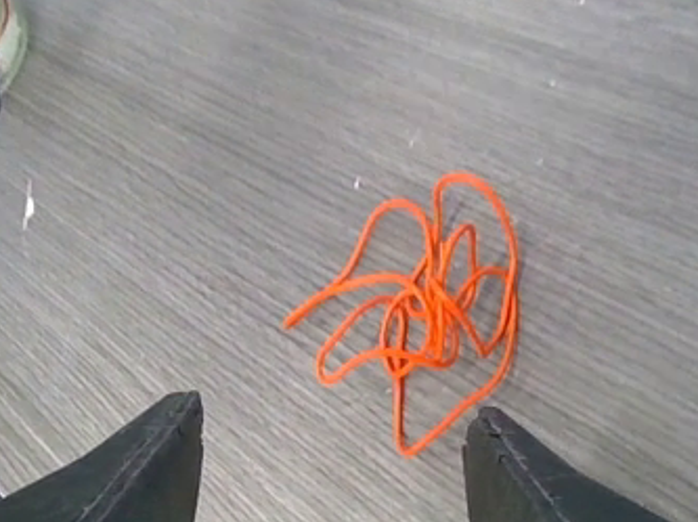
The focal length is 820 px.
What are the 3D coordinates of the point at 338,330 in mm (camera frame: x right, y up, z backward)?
(-3, -22, -253)

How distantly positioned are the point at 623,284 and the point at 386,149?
0.290 feet

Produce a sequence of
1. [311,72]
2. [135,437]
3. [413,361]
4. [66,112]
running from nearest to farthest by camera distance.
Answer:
1. [135,437]
2. [413,361]
3. [311,72]
4. [66,112]

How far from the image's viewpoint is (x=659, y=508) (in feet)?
0.631

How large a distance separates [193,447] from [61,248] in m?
0.222

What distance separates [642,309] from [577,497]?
12.2 cm

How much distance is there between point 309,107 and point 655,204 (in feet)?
0.405

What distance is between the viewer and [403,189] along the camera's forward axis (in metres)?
0.257

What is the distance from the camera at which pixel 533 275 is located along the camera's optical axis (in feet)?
0.742

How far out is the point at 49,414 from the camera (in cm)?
31.4

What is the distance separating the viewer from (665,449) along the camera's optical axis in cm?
19.6

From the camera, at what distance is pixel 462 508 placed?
0.218 m

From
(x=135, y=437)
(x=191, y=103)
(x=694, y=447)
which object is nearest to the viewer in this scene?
(x=135, y=437)

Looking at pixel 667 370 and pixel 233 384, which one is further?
pixel 233 384

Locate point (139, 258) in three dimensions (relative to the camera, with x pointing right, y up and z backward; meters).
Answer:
(-0.079, 0.000, -0.311)

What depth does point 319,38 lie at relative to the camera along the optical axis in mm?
293

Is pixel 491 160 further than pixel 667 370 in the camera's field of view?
Yes

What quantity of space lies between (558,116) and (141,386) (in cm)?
16.9

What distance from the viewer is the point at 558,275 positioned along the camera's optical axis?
223 millimetres

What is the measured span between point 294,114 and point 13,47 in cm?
17.0

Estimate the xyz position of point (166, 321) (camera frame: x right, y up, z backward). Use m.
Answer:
(-0.066, -0.022, -0.295)

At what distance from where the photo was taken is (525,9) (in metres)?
0.252

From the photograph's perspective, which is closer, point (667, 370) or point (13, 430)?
point (667, 370)
